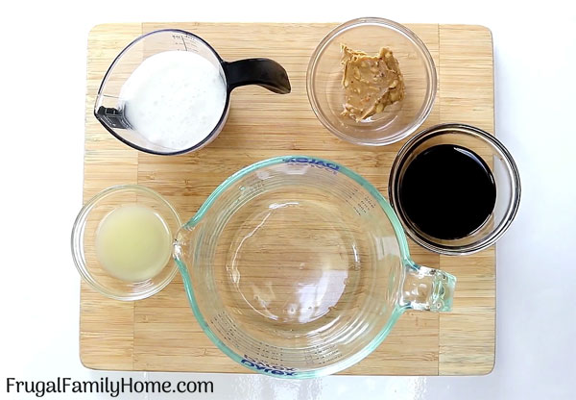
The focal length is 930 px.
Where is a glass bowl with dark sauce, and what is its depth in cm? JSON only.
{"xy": [454, 188], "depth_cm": 75.6}
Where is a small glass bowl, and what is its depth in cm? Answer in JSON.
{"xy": [372, 44], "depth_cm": 77.3}
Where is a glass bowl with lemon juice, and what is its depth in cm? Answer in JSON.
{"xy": [126, 242], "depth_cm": 77.0}
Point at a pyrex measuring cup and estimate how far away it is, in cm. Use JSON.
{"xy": [300, 267], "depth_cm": 76.6}
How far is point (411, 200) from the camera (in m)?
0.75
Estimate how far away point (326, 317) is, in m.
0.76
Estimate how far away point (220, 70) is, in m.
0.74
